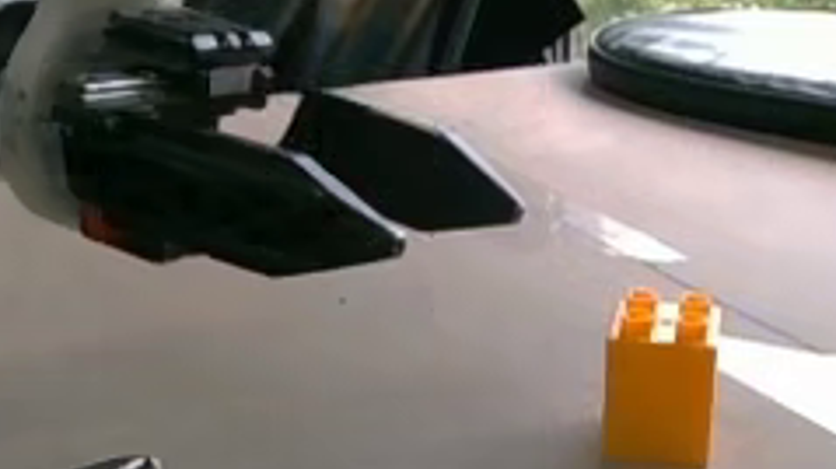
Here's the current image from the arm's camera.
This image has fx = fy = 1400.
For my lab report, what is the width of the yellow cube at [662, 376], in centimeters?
My estimate is 3cm.
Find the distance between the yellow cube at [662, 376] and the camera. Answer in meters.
Somewhere near 0.39m.
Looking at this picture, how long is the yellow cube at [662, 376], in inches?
About 2in.
